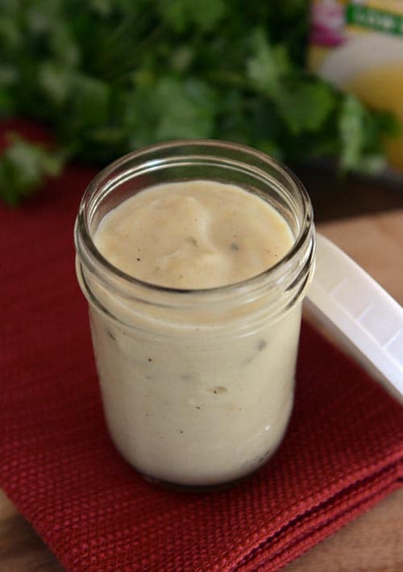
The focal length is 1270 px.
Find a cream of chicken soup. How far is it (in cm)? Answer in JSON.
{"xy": [195, 346], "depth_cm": 36.0}
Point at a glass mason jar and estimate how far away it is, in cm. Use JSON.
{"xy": [196, 338], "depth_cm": 35.6}
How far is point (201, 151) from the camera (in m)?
0.410
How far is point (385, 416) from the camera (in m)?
0.429
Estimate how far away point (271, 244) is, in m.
0.380
